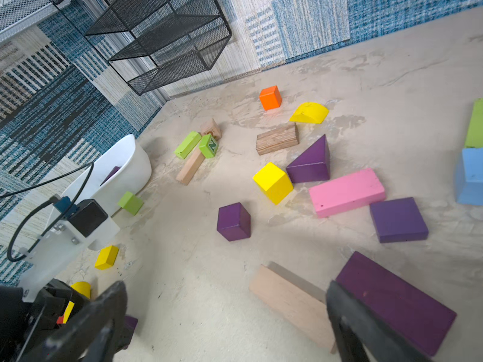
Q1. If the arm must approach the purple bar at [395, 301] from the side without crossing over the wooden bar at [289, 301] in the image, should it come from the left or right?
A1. Right.

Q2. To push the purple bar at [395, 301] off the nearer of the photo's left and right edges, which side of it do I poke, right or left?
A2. Left.

